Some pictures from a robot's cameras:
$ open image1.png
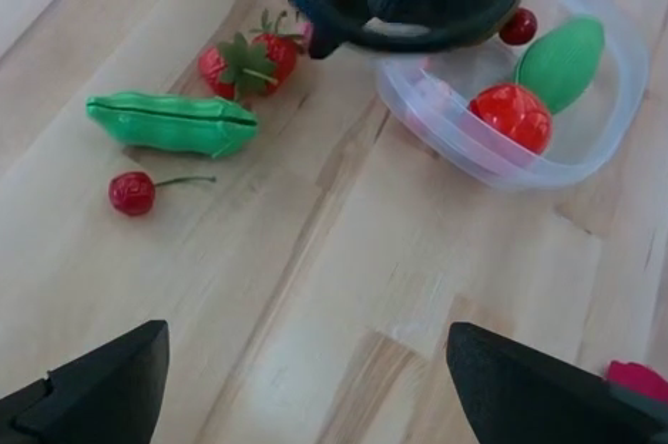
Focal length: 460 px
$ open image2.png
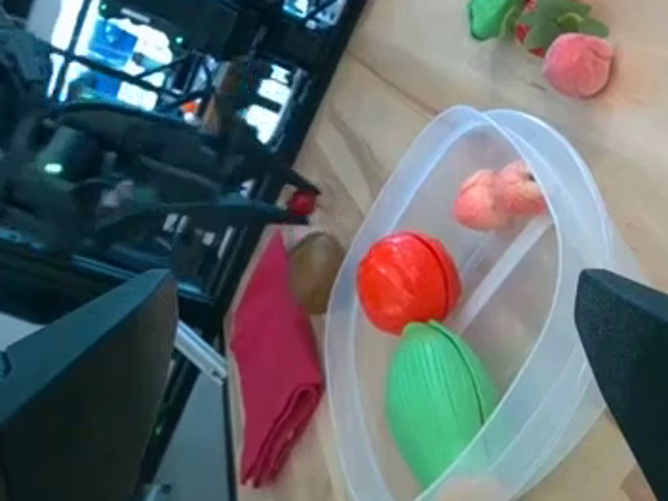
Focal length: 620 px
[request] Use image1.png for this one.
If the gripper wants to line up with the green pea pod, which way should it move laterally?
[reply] left
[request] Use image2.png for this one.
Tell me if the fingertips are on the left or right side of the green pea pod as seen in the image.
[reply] left
